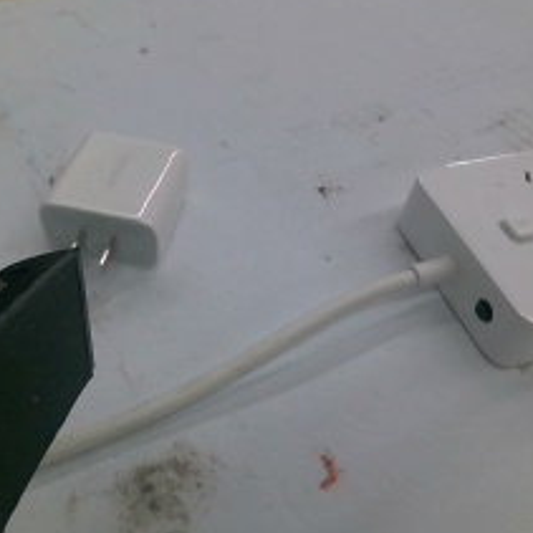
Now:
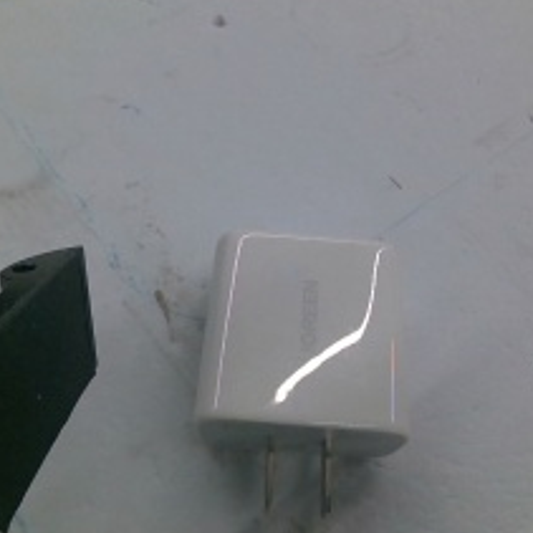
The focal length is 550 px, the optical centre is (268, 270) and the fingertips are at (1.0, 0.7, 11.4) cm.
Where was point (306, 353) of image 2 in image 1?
[108, 188]
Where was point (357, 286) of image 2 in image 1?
[153, 165]
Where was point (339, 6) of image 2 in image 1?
[227, 50]
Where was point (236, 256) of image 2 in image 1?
[87, 141]
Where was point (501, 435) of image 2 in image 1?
[237, 271]
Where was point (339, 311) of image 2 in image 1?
[136, 173]
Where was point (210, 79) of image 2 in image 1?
[125, 79]
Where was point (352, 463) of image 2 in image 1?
[137, 266]
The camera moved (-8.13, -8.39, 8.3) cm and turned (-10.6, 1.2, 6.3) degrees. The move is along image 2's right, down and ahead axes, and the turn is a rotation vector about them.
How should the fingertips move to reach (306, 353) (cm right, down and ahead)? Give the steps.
Match in image 1: (108, 188)
Lens distortion: small
Corrected for the turn = (108, 188) rotated by (10.6, -1.2, -6.3) degrees = (74, 99)
Parallax in y = 99 - 353 = -254 px
Pixels from centre = 99 - 270 = -171 px
Depth = (focal length * move down - pixels from centre * move ahead) / parallax = (550 * (-8.39) - (-171) * 8.3) / (-254) = (-4614.5 - (-1419.3)) / (-254) = -3195.2 / (-254) = 12.6 cm
Right of the camera = (x - centre x) * depth / focal length = (306 - 268) * 12.6 / 550 = 0.9 cm
Down from the camera = (y - centre y) * depth / focal length = (353 - 270) * 12.6 / 550 = 1.9 cm
Offset = (right, down, depth) - fingertips = (0.9, 1.9, 12.6) - (1.0, 0.7, 11.4) = (-0.1, 1.2, 1.2) cm
Is that point where the fingertips would close? maybe
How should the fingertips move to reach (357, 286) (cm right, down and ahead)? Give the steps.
Match in image 1: (153, 165)
Lens distortion: small
Corrected for the turn = (153, 165) rotated by (10.6, -1.2, -6.3) degrees = (117, 69)
Parallax in x = 117 - 357 = -240 px
Pixels from centre = 117 - 268 = -151 px
Depth = (focal length * move right - pixels from centre * move ahead) / parallax = (550 * (-8.13) - (-151) * 8.3) / (-240) = (-4471.5 - (-1253.3)) / (-240) = -3218.2 / (-240) = 13.4 cm
Right of the camera = (x - centre x) * depth / focal length = (357 - 268) * 13.4 / 550 = 2.2 cm
Down from the camera = (y - centre y) * depth / focal length = (286 - 270) * 13.4 / 550 = 0.4 cm
Offset = (right, down, depth) - fingertips = (2.2, 0.4, 13.4) - (1.0, 0.7, 11.4) = (1.2, -0.3, 2.0) cm
Is that point where the fingertips would close? no
